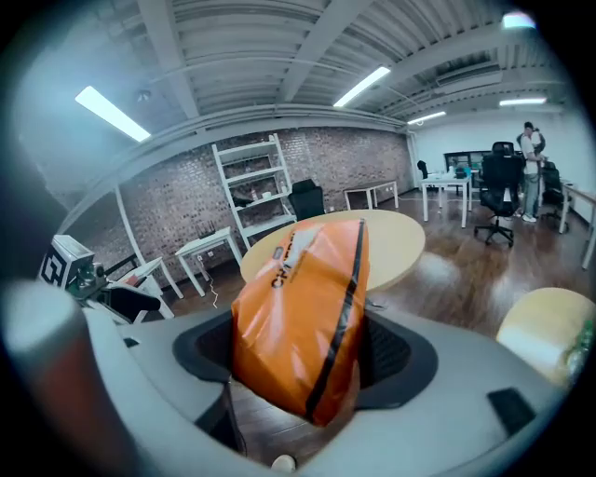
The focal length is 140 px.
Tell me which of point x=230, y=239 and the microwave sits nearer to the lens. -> This image doesn't seem to have a microwave in it.
